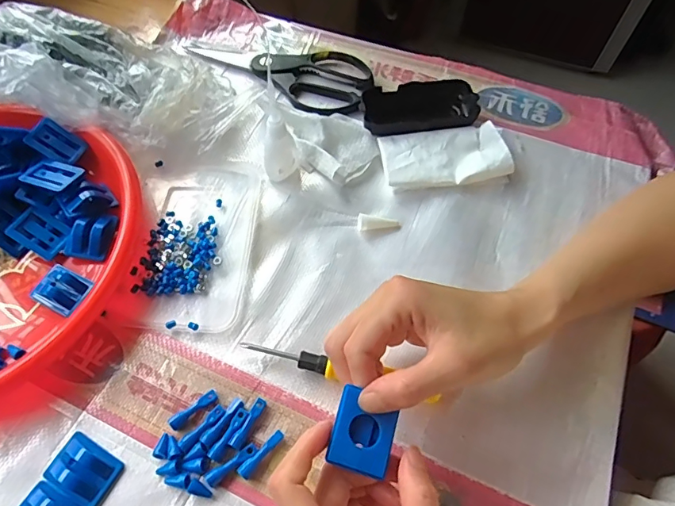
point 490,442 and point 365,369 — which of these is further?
point 490,442

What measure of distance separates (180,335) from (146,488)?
10.8 cm

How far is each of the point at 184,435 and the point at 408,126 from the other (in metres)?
0.328

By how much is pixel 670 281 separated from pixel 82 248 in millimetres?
462

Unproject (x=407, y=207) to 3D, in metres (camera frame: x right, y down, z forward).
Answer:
(0.062, -0.041, 0.431)

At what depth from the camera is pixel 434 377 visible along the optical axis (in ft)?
0.848

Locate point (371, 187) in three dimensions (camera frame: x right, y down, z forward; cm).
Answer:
(3.1, -6.1, 44.1)

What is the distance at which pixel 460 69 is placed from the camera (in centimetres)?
53.1

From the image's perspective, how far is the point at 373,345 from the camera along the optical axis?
0.280 meters

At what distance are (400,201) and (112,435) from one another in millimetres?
301

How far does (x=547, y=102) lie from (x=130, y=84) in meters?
0.419

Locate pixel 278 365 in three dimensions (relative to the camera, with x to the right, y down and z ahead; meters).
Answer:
(-0.045, 0.084, 0.352)

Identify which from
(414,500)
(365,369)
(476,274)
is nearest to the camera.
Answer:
(414,500)

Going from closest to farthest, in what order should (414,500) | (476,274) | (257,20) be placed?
1. (414,500)
2. (476,274)
3. (257,20)

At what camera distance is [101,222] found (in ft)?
1.285

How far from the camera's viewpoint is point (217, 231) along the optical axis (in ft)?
1.361

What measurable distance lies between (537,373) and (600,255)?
0.310 feet

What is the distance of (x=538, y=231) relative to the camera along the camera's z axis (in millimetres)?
423

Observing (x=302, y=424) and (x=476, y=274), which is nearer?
(x=302, y=424)

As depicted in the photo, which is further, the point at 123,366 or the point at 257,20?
the point at 257,20

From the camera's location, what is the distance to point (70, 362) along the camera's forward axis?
0.348 meters

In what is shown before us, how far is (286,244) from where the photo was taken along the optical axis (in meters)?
0.408

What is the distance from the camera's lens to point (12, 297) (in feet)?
1.213
